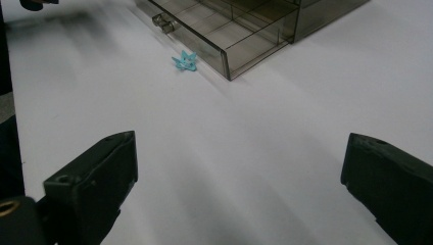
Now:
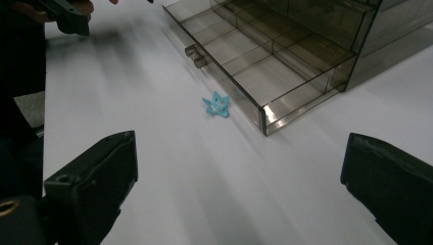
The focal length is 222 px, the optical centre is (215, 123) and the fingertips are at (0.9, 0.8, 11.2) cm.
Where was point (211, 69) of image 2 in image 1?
[178, 36]
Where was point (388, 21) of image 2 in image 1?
out of view
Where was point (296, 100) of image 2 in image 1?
[254, 51]
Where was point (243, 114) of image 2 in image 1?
[209, 67]
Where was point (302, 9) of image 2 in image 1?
out of view
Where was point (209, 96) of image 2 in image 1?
[178, 56]
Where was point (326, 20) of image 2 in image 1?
out of view
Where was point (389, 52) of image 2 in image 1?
[326, 9]
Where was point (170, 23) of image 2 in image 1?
[136, 2]
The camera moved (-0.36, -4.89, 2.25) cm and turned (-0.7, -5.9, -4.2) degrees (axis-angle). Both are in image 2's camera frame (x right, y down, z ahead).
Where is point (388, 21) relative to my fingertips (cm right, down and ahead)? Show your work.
Same point in image 1: out of view, so can't triangulate
Depth by eye ≈ 15.0 cm
Right of the camera = (x - centre x) × depth / focal length = (388 - 215) × 15.0 / 222 = 11.7 cm
Down from the camera = (y - centre y) × depth / focal length = (21 - 123) × 15.0 / 222 = -6.9 cm
From the fingertips = (right, down, depth) - fingertips = (11.7, -6.9, 15.0) - (0.9, 0.8, 11.2) = (10.8, -7.7, 3.8) cm
Would the fingertips close on that exact spot? no
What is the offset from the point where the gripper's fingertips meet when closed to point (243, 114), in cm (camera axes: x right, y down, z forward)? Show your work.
Same point in image 1: (209, 67)
Lens distortion: small
Without the rotation = (209, 67) rotated by (0.7, 5.9, 4.2) degrees = (236, 64)
Parallax in y = 64 - 114 = -50 px
Pixels from centre = 64 - 123 = -59 px
Depth = (focal length × move down - pixels from centre × move ahead) / parallax = (222 × (-4.89) - (-59) × 2.25) / (-50) = (-1085.58 - (-132.75)) / (-50) = -952.83 / (-50) = 19.1 cm
Right of the camera = (x - centre x) × depth / focal length = (243 - 215) × 19.1 / 222 = 2.4 cm
Down from the camera = (y - centre y) × depth / focal length = (114 - 123) × 19.1 / 222 = -0.8 cm
From the fingertips = (right, down, depth) - fingertips = (2.4, -0.8, 19.1) - (0.9, 0.8, 11.2) = (1.5, -1.6, 7.9) cm
Would the fingertips close on that exact spot? no
